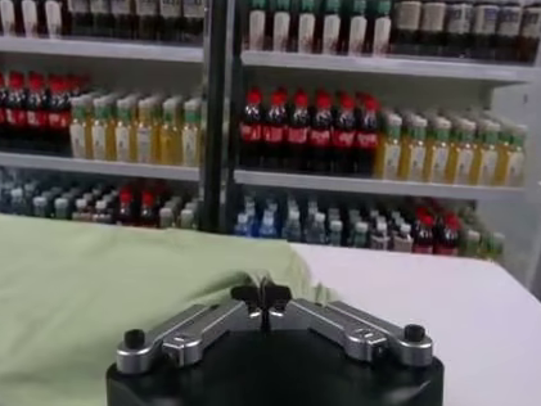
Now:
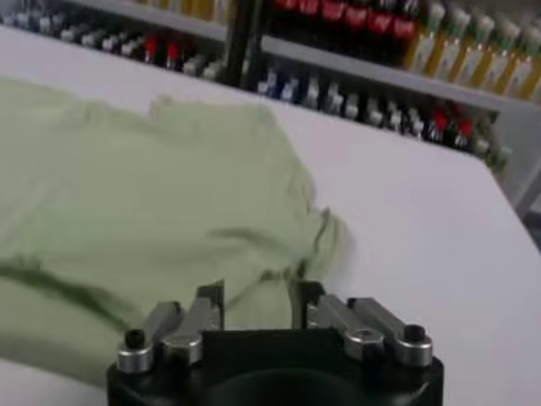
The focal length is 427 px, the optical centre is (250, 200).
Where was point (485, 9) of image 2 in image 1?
[436, 111]
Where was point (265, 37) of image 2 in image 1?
[236, 171]
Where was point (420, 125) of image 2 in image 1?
[407, 226]
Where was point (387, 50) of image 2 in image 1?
[357, 162]
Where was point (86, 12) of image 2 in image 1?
[58, 175]
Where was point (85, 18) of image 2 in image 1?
[57, 182]
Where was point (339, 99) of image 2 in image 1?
[321, 216]
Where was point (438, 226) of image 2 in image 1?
[488, 358]
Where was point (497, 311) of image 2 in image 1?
out of view
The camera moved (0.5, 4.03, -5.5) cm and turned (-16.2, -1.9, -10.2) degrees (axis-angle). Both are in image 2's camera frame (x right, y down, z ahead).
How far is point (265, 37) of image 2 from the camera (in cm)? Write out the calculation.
Same point in image 1: (236, 171)
Lens distortion: small
Without the rotation = (236, 171) rotated by (16.2, 1.9, 10.2) degrees = (267, 44)
Disparity in y = 44 - 37 = 7 px, too small to triangulate
Depth by eye ≈ 127.5 cm
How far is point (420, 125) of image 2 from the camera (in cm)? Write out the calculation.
Same point in image 1: (407, 226)
Lens distortion: small
Without the rotation = (407, 226) rotated by (16.2, 1.9, 10.2) degrees = (429, 134)
Disparity in x = 429 - 420 = 9 px, too small to triangulate
Depth by eye ≈ 134.6 cm
